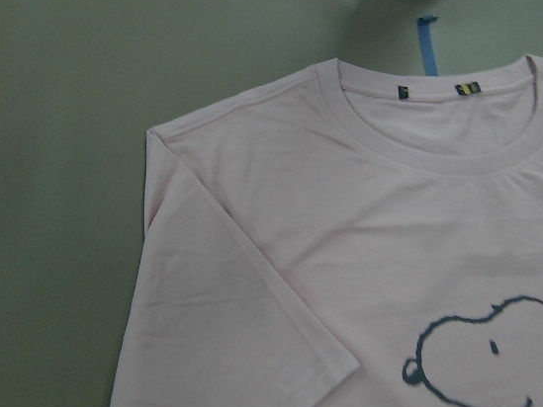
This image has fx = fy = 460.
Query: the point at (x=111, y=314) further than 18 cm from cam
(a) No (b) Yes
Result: b
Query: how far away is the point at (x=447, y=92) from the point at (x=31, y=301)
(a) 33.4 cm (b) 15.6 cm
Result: a
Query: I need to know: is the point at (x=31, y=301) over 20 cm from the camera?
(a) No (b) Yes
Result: b
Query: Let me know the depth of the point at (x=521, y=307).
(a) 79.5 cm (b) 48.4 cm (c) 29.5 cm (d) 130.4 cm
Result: c
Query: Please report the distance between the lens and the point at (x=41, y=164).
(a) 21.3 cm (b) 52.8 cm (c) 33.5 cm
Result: c
